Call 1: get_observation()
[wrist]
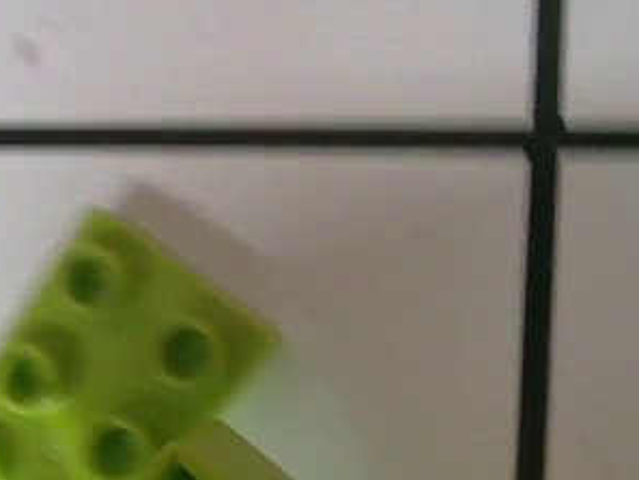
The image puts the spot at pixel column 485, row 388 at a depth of 11.6 cm.
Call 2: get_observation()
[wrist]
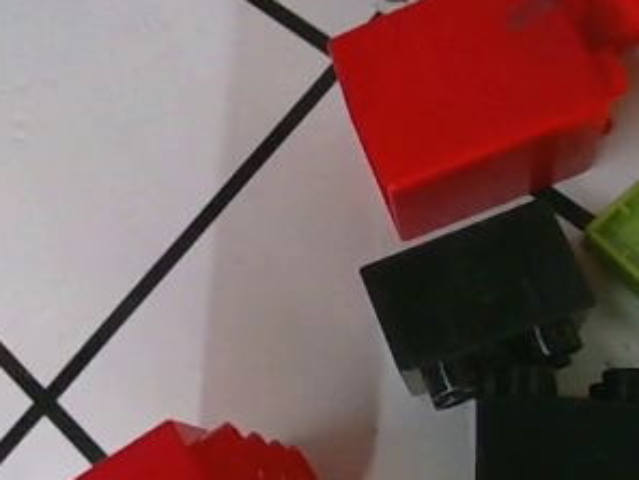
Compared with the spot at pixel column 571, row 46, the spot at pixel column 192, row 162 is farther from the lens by 4.0 cm.
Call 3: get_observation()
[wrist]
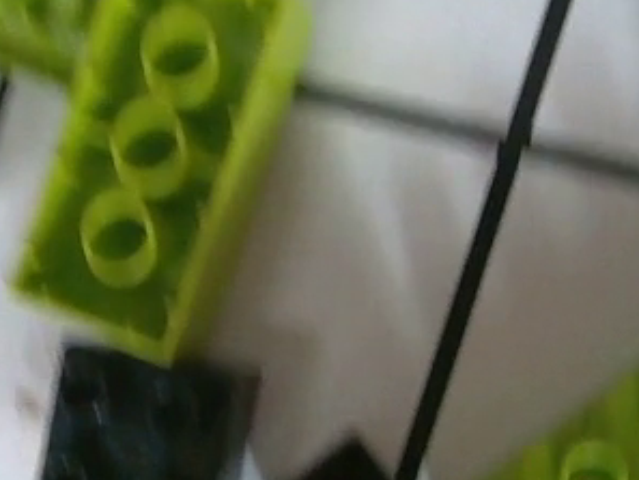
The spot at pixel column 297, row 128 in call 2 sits 18.8 cm from the camera.
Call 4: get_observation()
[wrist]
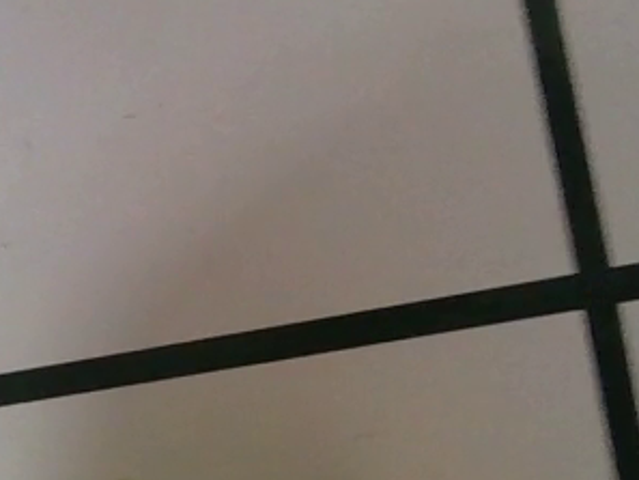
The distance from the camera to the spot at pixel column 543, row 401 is 9.8 cm.
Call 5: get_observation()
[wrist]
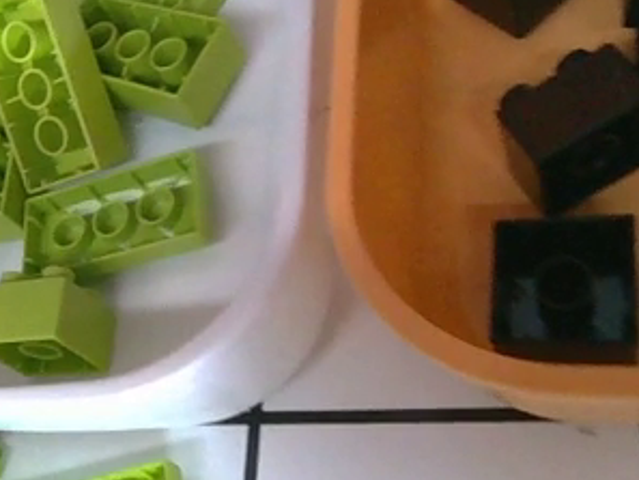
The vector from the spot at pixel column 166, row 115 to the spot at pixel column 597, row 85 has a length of 13.4 cm.
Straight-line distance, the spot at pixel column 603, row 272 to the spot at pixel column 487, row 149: 5.9 cm.
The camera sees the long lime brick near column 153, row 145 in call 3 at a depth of 14.4 cm.
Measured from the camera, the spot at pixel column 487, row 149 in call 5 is 25.1 cm away.
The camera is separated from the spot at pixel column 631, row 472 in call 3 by 13.4 cm.
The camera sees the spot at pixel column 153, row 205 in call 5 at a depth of 26.7 cm.
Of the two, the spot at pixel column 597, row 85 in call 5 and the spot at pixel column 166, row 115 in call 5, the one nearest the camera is the spot at pixel column 597, row 85 in call 5.
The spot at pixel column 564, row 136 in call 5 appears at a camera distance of 21.3 cm.
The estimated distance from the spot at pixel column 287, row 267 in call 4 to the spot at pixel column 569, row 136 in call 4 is 3.4 cm.
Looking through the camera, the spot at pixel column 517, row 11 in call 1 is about 11.9 cm away.
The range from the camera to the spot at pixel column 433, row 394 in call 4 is 9.8 cm.
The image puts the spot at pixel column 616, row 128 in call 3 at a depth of 15.0 cm.
